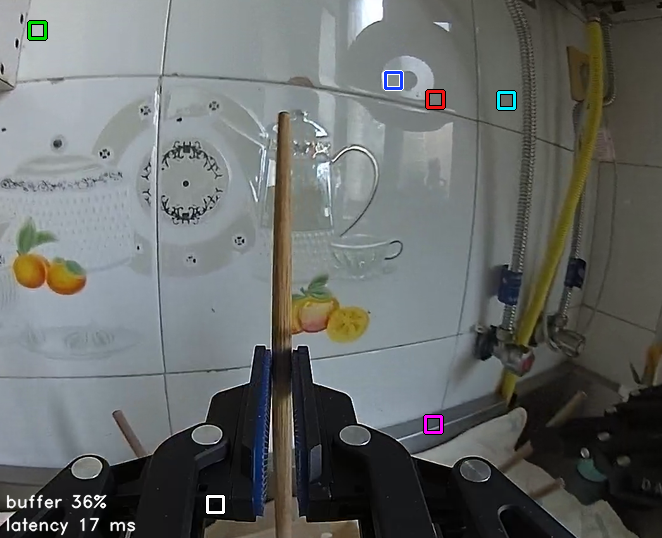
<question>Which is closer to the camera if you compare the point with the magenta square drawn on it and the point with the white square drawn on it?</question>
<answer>the point with the white square drawn on it</answer>
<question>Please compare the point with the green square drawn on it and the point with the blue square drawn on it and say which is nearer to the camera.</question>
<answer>the point with the green square drawn on it</answer>
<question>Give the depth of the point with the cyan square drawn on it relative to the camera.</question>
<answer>41.8cm</answer>
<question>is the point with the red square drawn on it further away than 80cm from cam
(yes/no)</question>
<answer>no</answer>
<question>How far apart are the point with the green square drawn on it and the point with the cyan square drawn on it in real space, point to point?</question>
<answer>50.2cm</answer>
